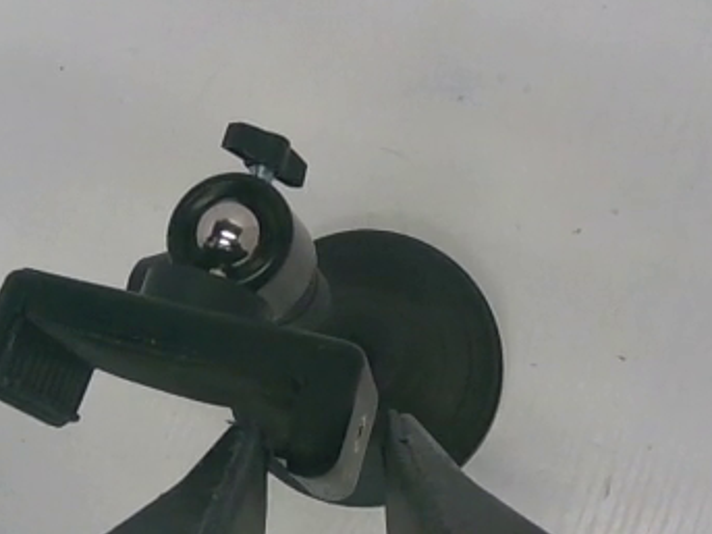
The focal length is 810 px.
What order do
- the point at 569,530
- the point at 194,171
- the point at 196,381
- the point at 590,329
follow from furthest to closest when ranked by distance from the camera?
the point at 194,171 > the point at 590,329 > the point at 569,530 > the point at 196,381

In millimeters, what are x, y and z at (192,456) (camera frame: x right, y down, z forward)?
(-69, 79, 333)

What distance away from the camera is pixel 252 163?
17.6 cm

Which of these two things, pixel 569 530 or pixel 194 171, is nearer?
pixel 569 530

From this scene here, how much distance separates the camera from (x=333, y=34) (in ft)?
1.246

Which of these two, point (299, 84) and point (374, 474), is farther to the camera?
point (299, 84)

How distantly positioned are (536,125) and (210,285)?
0.227m

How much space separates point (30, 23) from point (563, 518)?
0.347m

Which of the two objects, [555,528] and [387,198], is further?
[387,198]

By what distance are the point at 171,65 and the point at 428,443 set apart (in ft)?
1.020

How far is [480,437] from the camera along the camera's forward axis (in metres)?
0.304

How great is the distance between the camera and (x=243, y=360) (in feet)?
0.469

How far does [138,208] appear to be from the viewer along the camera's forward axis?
1.221ft

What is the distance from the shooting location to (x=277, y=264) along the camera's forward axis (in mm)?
164

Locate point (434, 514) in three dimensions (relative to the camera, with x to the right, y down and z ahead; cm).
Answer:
(0.9, 2.9, 9.4)

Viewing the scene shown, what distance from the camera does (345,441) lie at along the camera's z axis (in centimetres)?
14.0

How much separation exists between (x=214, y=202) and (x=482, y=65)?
223mm

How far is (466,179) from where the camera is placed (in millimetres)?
347

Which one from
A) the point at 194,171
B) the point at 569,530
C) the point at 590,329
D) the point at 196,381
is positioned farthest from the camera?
the point at 194,171

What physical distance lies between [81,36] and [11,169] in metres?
0.075

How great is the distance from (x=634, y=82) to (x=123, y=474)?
10.63 inches

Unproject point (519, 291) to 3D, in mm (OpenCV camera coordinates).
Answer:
(66, 10, 328)

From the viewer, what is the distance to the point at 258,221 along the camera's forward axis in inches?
6.50
